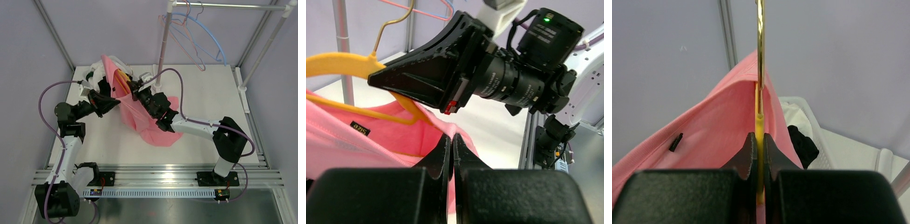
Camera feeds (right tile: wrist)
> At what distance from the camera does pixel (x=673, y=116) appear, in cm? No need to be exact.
62 centimetres
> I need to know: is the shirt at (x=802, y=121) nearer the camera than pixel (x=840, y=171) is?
No
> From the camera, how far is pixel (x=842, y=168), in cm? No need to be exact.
50 centimetres
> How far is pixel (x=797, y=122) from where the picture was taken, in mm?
524 millimetres
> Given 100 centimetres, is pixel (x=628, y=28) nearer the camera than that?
Yes
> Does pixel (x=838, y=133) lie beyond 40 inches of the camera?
No
